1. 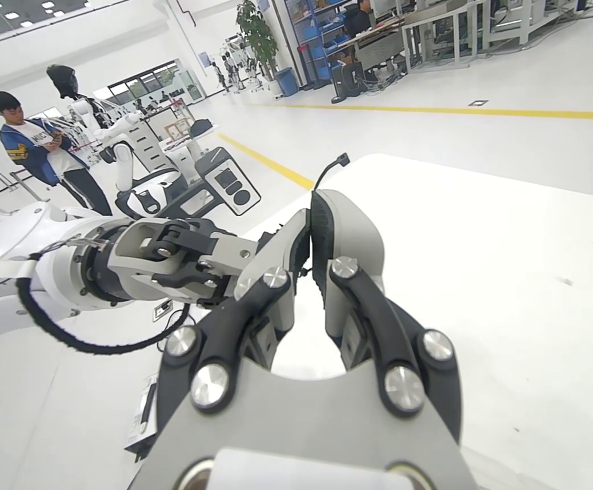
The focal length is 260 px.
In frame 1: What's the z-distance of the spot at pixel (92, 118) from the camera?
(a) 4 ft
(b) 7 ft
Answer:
b
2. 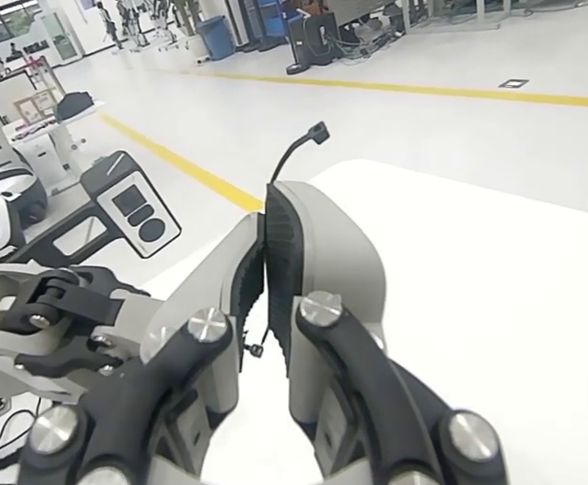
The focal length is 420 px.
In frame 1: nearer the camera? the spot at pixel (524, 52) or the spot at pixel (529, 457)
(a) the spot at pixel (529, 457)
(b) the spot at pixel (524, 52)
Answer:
a
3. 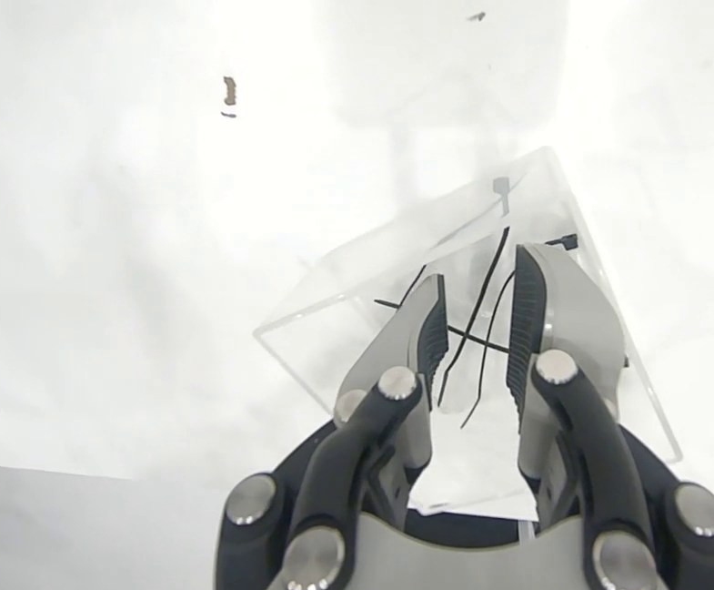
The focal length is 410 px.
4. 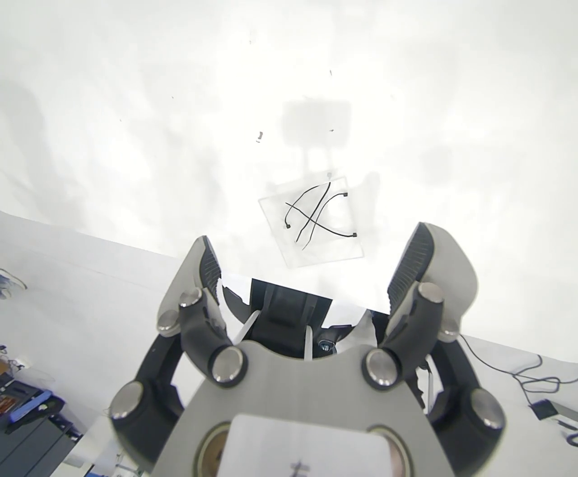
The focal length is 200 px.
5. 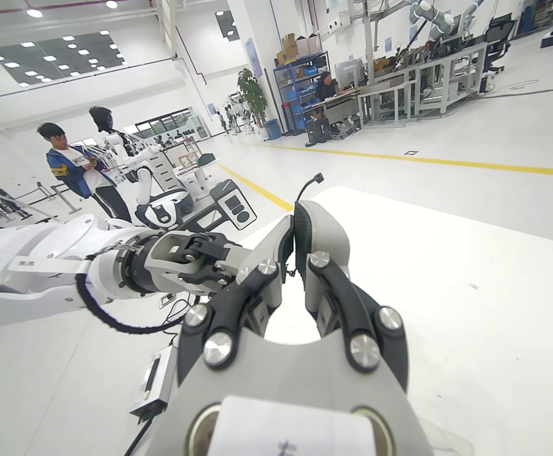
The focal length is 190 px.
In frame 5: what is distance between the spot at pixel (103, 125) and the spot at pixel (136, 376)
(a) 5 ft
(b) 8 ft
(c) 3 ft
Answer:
b
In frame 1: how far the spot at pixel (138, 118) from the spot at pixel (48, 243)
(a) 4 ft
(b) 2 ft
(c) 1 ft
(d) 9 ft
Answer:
d
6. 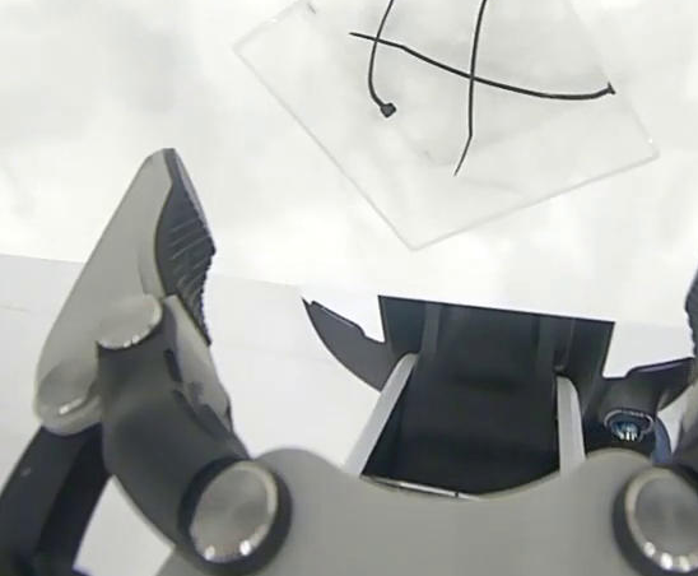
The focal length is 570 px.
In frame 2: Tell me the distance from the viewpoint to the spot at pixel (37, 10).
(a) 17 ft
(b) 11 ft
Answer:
a
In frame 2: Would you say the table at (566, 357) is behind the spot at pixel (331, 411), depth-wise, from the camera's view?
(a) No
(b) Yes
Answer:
b
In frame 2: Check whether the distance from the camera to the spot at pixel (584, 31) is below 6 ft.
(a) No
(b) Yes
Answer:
a
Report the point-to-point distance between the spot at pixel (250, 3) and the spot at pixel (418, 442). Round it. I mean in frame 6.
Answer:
2 ft
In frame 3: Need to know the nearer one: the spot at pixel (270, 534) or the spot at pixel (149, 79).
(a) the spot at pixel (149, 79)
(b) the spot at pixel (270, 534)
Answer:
b
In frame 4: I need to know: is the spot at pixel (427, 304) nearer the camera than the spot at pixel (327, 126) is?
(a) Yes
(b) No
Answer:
a
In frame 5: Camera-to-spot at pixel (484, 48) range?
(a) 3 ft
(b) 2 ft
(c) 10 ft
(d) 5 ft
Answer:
c
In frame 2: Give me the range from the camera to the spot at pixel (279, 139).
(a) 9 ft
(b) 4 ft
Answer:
a
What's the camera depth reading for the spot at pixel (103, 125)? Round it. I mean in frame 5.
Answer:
7 ft
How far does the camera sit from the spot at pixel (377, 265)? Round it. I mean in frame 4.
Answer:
1 ft
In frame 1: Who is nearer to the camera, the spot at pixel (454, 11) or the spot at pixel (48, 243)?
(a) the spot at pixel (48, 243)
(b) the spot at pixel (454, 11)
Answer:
a
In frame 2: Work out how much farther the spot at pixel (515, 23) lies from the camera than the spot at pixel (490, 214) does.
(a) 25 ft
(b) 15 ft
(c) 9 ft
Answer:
c
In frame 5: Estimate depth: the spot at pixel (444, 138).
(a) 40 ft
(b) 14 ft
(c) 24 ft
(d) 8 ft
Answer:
d
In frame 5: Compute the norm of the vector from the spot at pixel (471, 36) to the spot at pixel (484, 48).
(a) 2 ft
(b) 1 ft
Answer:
b
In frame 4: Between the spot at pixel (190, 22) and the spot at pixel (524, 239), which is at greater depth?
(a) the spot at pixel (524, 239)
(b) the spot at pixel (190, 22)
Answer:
a
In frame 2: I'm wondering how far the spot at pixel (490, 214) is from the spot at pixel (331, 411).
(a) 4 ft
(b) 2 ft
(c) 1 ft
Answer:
b
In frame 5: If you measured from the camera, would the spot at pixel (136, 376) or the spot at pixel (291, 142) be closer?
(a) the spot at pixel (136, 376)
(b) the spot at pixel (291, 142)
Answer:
a
